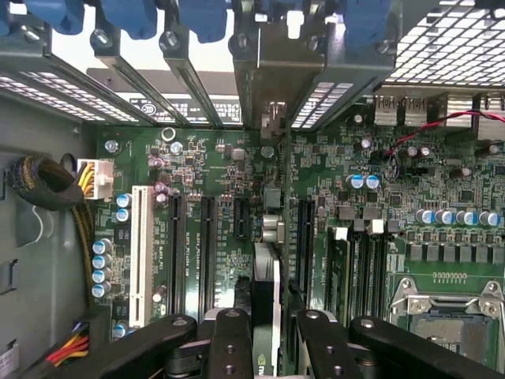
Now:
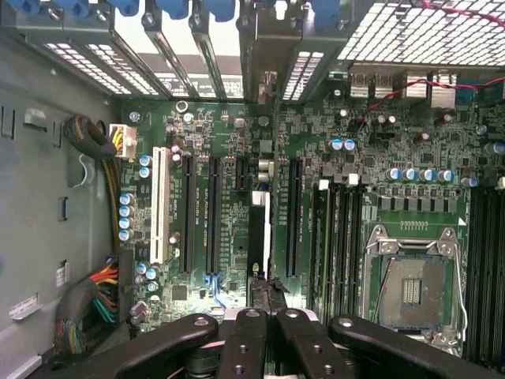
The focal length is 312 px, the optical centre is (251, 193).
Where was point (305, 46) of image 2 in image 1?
[329, 76]
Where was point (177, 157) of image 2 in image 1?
[162, 197]
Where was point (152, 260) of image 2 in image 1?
[132, 323]
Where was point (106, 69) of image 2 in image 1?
[62, 97]
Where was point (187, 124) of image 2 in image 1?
[175, 155]
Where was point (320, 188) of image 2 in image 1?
[337, 237]
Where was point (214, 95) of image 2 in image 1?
[207, 120]
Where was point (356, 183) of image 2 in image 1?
[381, 231]
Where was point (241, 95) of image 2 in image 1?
[240, 121]
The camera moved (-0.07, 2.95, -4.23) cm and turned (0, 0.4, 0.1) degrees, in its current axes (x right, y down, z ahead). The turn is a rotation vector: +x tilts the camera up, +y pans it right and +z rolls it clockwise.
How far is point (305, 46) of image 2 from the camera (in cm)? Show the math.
In image 1: (329, 76)
Lens distortion: small
Corrected for the turn = (329, 76) rotated by (0, -0.4, -0.1) degrees = (326, 76)
Shift in y = 76 - 46 = 30 px
Pixels from centre = 76 - 193 = -117 px
Depth = (focal length · move down - pixels from centre · move ahead) / shift = (312 · 2.95 - (-117) · (-4.23)) / 30 = (920.4 - 494.91) / 30 = 425.49 / 30 = 14.2 cm
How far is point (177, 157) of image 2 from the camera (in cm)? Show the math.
In image 1: (162, 197)
Lens distortion: small
Corrected for the turn = (162, 197) rotated by (0, -0.4, -0.1) degrees = (160, 197)
Shift in y = 197 - 157 = 40 px
Pixels from centre = 197 - 193 = 4 px
Depth = (focal length · move down - pixels from centre · move ahead) / shift = (312 · 2.95 - 4 · (-4.23)) / 40 = (920.4 - (-16.92)) / 40 = 937.32 / 40 = 23.4 cm
